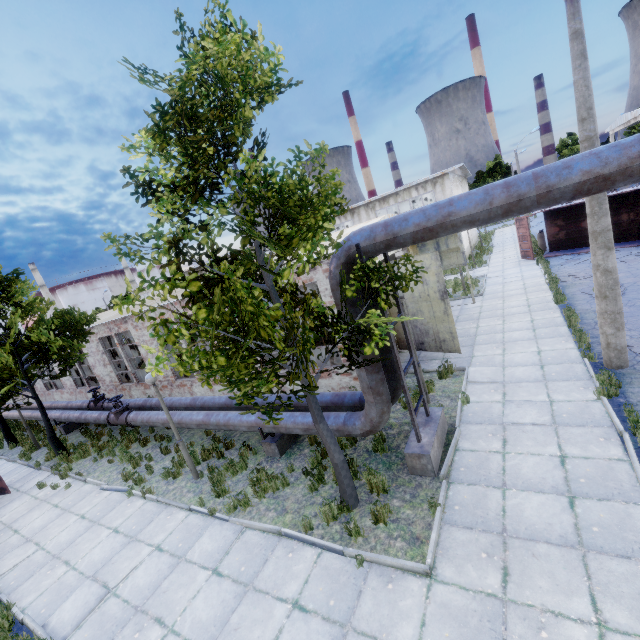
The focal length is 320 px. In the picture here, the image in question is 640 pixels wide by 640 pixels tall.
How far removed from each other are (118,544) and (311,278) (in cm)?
875

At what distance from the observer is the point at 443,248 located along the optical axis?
16.6 meters

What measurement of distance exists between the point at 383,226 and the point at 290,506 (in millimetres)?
6373

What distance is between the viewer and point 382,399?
693cm

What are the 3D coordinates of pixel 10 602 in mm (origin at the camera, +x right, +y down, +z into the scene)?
(-6540, 5969, 6762)

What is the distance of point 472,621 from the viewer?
4.29m

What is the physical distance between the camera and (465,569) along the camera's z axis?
4918mm

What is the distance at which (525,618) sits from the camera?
4148 millimetres

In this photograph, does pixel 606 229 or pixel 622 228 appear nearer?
pixel 606 229

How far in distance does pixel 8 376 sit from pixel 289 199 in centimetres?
1420

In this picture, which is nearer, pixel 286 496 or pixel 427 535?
pixel 427 535

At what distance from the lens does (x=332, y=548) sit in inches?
229

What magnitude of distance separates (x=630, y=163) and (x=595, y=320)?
9518mm

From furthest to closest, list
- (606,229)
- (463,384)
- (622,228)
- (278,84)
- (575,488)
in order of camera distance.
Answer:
(622,228), (463,384), (606,229), (575,488), (278,84)

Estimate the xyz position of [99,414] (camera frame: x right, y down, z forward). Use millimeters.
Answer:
(-10013, 4291, 14531)

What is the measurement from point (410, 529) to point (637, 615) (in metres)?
2.95

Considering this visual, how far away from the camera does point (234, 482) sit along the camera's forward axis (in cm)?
877

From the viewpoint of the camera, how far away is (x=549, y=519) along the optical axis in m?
5.24

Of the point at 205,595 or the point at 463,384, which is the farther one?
the point at 463,384

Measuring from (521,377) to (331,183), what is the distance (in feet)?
26.6

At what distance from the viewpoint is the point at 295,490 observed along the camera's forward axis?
7.73 metres

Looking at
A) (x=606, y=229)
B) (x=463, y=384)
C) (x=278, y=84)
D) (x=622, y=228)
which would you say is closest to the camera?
(x=278, y=84)

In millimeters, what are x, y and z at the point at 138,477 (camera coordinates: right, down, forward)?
(-5721, 4964, 10086)
